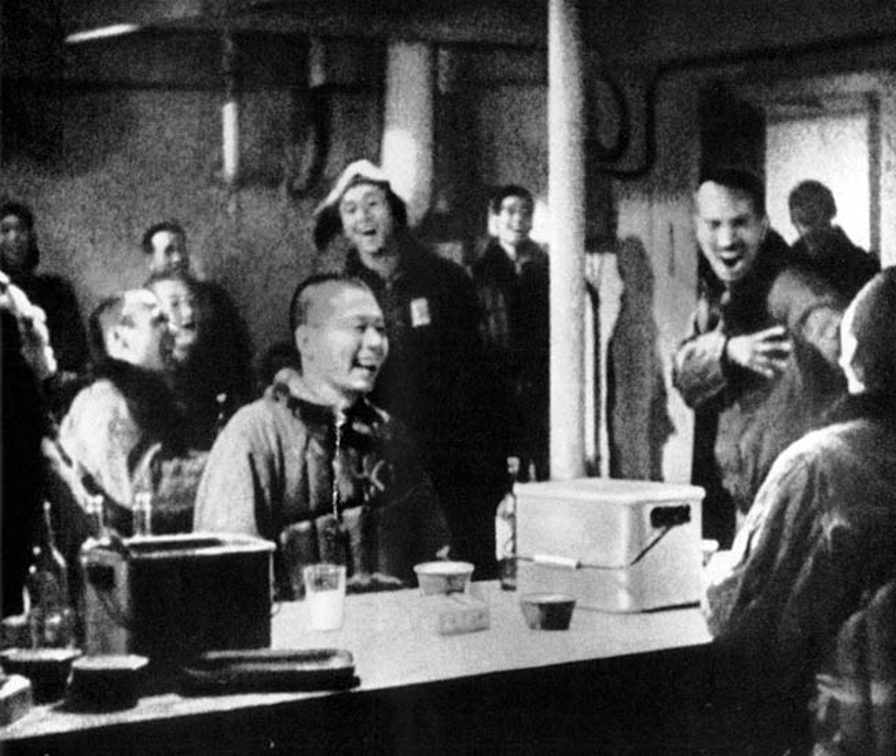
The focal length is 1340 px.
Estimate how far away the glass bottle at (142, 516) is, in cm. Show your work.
Edges: (142, 490), (141, 536)
Physical size: about 11.8 cm
Size in pixels = sqrt((142 - 141)^2 + (536 - 490)^2) = 46 px
Depth = focal length * physical size / size in pixels = 1340 * 11.8 / 46 = 343.7 cm
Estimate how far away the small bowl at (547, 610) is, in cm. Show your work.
Edges: (519, 606), (575, 607)
Physical size: about 13.2 cm
Size in pixels = sqrt((575 - 519)^2 + (607 - 606)^2) = 56 px
Depth = focal length * physical size / size in pixels = 1340 * 13.2 / 56 = 315.9 cm
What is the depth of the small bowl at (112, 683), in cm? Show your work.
Edges: (67, 682), (144, 682)
Physical size: about 14.2 cm
Size in pixels = 144 - 67 = 77 px
Depth = focal length * physical size / size in pixels = 1340 * 14.2 / 77 = 247.1 cm
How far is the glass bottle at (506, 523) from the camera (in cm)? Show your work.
Edges: (509, 457), (505, 590)
Physical size: about 37.2 cm
Size in pixels = sqrt((509 - 505)^2 + (590 - 457)^2) = 133 px
Depth = focal length * physical size / size in pixels = 1340 * 37.2 / 133 = 374.8 cm
